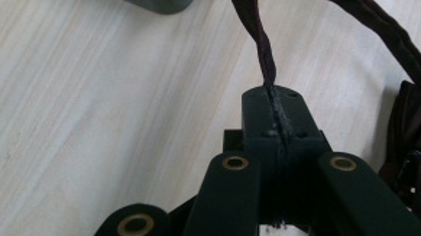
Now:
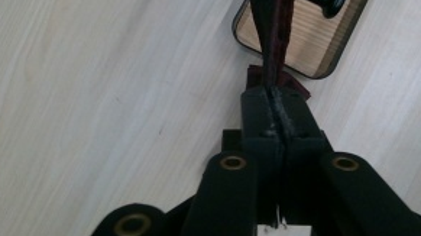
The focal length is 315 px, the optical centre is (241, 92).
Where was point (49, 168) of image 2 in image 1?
out of view
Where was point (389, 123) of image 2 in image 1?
[298, 72]
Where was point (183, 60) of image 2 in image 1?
out of view
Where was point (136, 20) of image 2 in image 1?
out of view
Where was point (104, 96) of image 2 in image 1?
out of view
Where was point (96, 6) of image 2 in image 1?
out of view
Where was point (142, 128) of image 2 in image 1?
out of view
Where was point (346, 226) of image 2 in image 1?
on the gripper
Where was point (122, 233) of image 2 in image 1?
on the gripper
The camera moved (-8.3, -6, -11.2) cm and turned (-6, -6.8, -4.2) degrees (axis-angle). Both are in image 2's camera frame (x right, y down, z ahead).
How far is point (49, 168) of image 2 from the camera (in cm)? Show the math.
Same point in image 1: out of view, so can't triangulate
Estimated depth ≈ 31.1 cm
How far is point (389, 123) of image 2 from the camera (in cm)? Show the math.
Same point in image 1: (298, 72)
Lens distortion: small
Without the rotation = (298, 72) rotated by (6, 6.8, 4.2) degrees = (341, 43)
Parallax in y = 43 - 123 = -80 px
Pixels from centre = 43 - 92 = -49 px
Depth = (focal length × move down - pixels from centre × move ahead) / parallax = (315 × (-6) - (-49) × (-11.2)) / (-80) = (-1890 - 548.8) / (-80) = -2438.8 / (-80) = 30.5 cm
